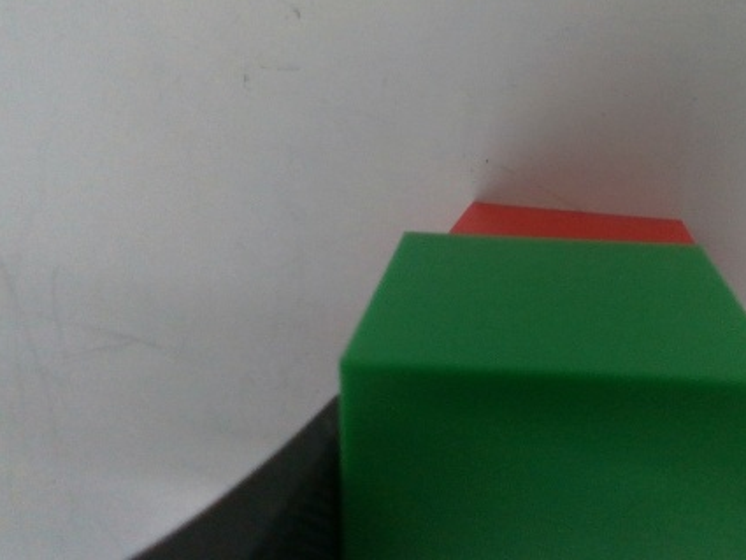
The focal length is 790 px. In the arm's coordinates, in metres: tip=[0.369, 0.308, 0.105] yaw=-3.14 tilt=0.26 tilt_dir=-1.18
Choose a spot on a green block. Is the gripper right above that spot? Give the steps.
Green block: at (564, 402)
Where the gripper would land: (539, 462)
Offset right in the picture ≈ 0.004 m
Offset up in the picture ≈ 0.018 m
Picture right, in the arm's axes = (cos(yaw), sin(yaw)) = (cos(-3.14), sin(-3.14)) = (-1.000, -0.002)
Picture up, in the arm's axes = (-sin(yaw), cos(yaw)) = (0.002, -1.000)
Move = offset right · picture right + offset up · picture up = 0.004 · (-1.000, -0.002) + 0.018 · (0.002, -1.000) = (-0.004, -0.018) m
Target = tip + move = (0.369, 0.308) + (-0.004, -0.018) = (0.365, 0.290) m
Distance to move = √((-0.004)² + (-0.018)²) = 0.018 m
Lined up (within 0.02 m)? 0.018 < 0.02, so yes
